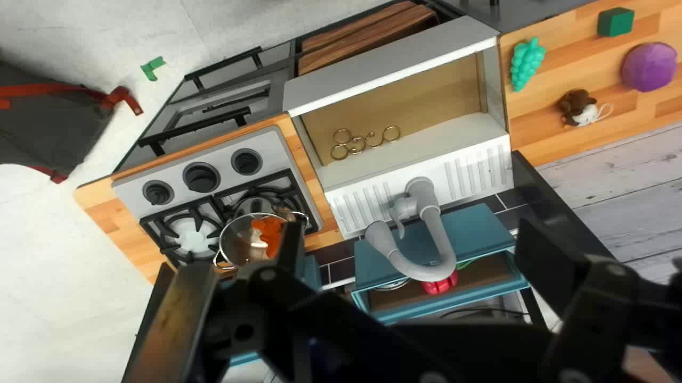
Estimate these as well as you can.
> Let me know the depth of the point at 383,68.
Approximately 25.3 inches.
> If I'm looking through this camera, how far away is the sink at pixel 415,149?
27.8 inches.
> Between the grey tap spout at pixel 439,237 and the stove at pixel 226,180, what's the distance?
My estimate is 13.9 inches.
